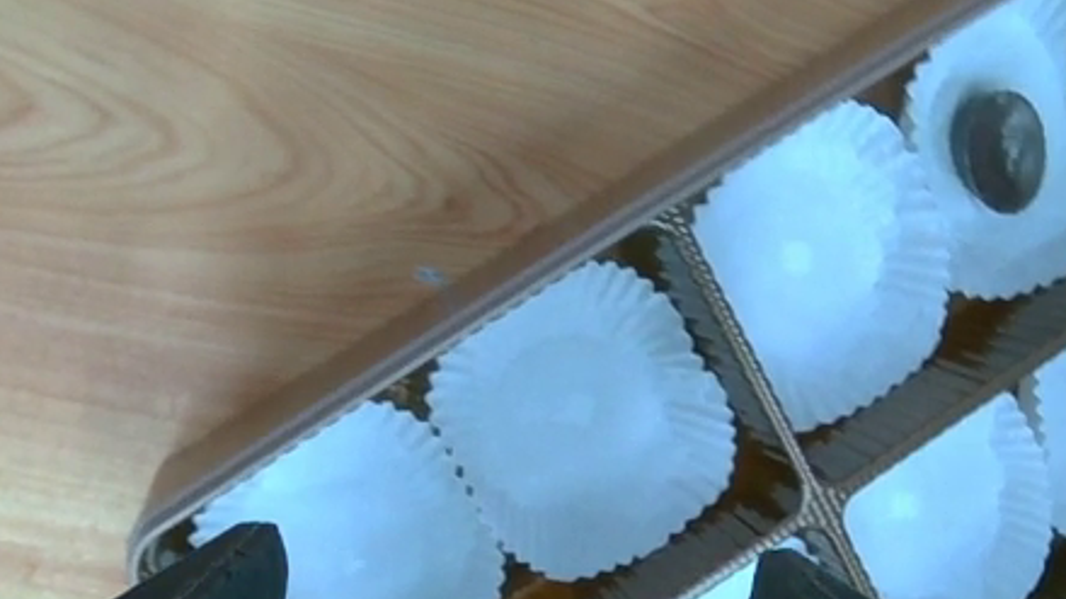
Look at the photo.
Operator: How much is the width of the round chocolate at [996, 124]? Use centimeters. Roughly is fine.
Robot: Roughly 3 centimeters.
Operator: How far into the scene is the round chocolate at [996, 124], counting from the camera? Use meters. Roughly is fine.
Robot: The camera is 0.31 meters from the round chocolate at [996, 124].
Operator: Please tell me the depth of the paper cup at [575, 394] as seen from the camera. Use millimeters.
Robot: It's roughly 313 millimeters from the lens.
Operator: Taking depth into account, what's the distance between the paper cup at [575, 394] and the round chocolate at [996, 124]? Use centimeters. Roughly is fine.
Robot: My estimate is 15 centimeters.
